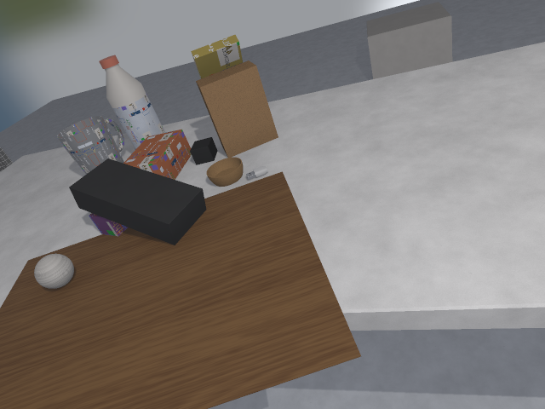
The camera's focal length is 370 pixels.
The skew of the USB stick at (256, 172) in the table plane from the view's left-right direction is 16 deg.
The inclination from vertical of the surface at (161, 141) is 90 deg.
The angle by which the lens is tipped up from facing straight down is 57 deg.
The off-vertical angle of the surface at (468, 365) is 90 deg.
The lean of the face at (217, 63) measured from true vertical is 35 deg.
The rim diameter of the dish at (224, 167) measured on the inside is 2.1 inches.
